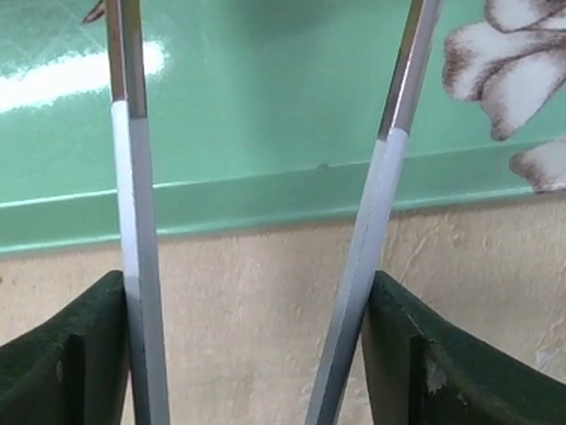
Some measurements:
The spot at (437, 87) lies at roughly 0.186 meters from the camera.
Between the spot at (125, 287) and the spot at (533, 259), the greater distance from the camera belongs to the spot at (533, 259).
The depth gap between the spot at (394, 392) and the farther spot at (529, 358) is 0.093 meters.
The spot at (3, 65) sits 0.195 meters from the camera.
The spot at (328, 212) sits 0.194 meters from the camera.
